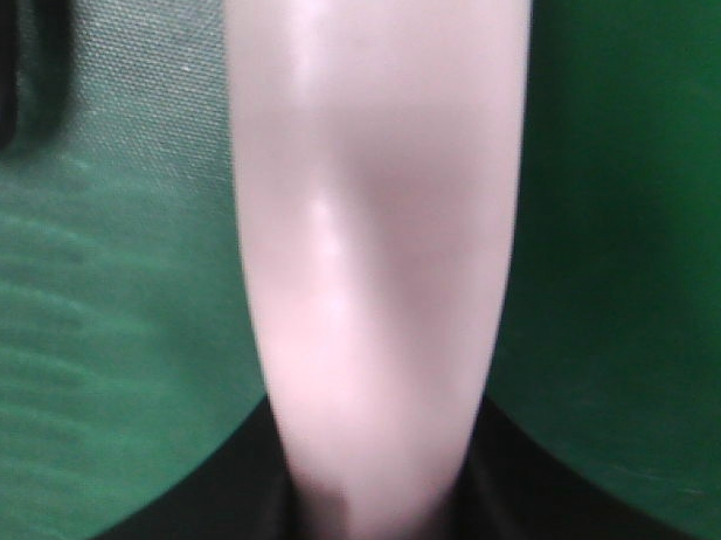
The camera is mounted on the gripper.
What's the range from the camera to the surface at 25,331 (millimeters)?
166
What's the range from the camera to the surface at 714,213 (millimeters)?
158
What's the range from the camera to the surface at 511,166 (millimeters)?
79
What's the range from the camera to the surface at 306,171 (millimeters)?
71
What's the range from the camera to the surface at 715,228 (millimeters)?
160
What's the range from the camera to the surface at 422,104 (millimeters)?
69
